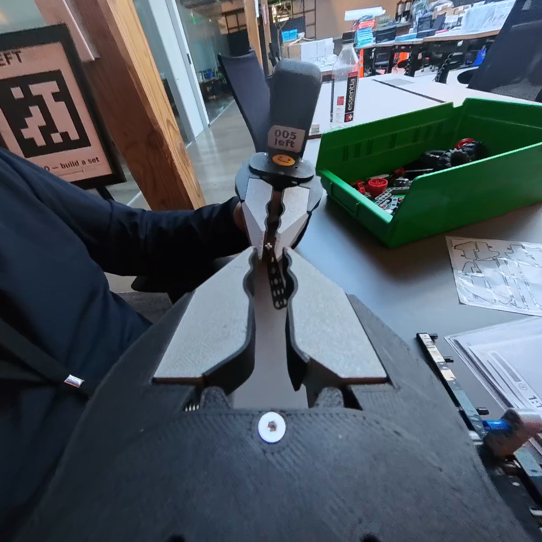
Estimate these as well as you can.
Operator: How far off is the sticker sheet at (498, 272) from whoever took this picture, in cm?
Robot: 25.4 centimeters
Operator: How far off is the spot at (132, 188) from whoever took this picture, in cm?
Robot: 282.4 centimeters
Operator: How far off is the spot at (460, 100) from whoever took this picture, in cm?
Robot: 76.5 centimeters
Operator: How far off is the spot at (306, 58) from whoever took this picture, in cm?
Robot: 308.2 centimeters
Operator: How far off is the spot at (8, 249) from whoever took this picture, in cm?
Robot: 24.6 centimeters
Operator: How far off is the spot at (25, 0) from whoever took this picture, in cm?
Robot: 212.5 centimeters
